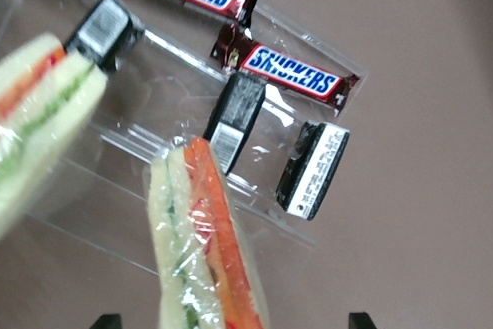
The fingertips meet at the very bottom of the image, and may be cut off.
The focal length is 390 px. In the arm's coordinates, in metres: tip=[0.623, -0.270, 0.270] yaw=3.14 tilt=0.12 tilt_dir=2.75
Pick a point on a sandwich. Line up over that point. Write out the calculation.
Sandwich: pixel (204, 264)
Where the gripper would land: (234, 264)
Gap right in the picture ≈ -0.016 m
Gap up in the picture ≈ 0.000 m
Picture right, in the arm's axes = (cos(yaw), sin(yaw)) = (cos(3.14), sin(3.14)) = (-1.000, 0.002)
Picture up, in the arm's axes = (-sin(yaw), cos(yaw)) = (-0.002, -1.000)
Move = gap right × picture right + gap up × picture up = -0.016 × (-1.000, 0.002) + 0.000 × (-0.002, -1.000) = (0.016, 0.000) m
New position = tip + move = (0.623, -0.270) + (0.016, 0.000) = (0.639, -0.270) m
Length of the move = √(0.016² + 0.000²) = 0.016 m
Lined up before the move (within 0.02 m)? 0.016 < 0.02, so yes
